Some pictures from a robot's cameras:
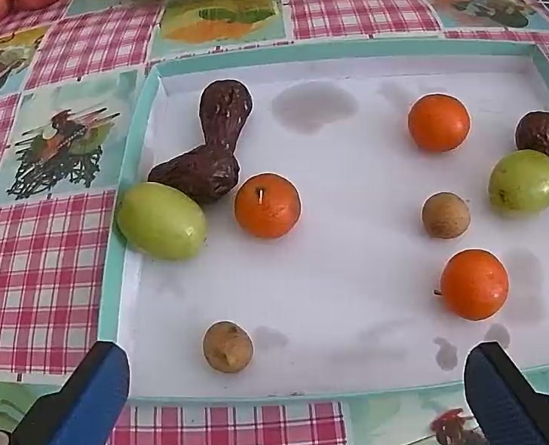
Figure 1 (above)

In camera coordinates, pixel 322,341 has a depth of 23.1 cm.
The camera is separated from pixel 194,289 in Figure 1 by 25.3 cm.
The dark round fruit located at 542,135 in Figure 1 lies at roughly 24.9 cm from the camera.
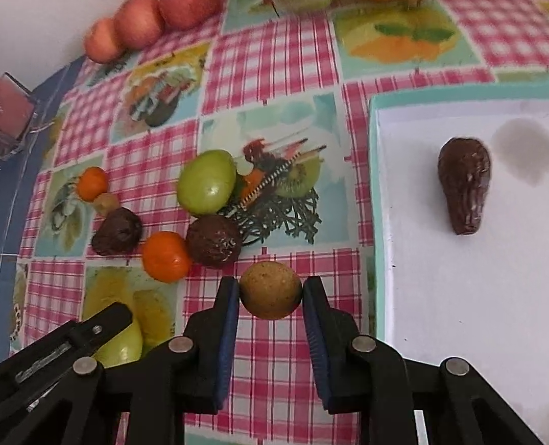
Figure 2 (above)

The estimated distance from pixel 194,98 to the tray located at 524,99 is 27.9 cm.
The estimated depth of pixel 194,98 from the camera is 27.3 cm.
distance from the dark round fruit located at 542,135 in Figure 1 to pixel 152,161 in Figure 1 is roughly 25.3 cm
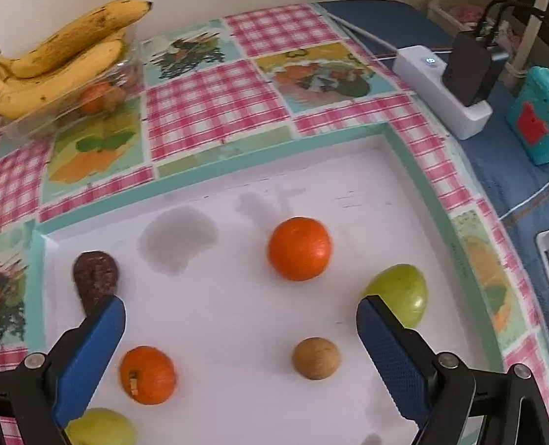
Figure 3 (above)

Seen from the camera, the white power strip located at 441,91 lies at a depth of 24.2 cm.
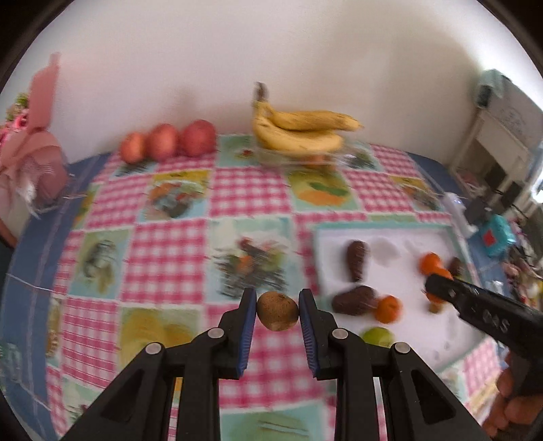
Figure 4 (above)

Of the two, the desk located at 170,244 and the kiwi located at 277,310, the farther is the desk.
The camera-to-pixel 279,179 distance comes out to 35.0 cm.
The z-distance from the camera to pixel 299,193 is 33.1 cm.
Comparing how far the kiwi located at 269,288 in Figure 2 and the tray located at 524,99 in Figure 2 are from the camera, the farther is the tray.
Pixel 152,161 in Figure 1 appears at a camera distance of 30.2 cm.
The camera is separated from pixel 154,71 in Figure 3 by 30.9 cm.
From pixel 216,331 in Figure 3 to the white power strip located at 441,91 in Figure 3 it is 28.7 cm.
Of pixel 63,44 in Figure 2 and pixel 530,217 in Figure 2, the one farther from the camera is pixel 63,44 in Figure 2.
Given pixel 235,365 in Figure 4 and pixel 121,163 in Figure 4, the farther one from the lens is pixel 121,163 in Figure 4.
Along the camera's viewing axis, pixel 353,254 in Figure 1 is 25.4 cm out.
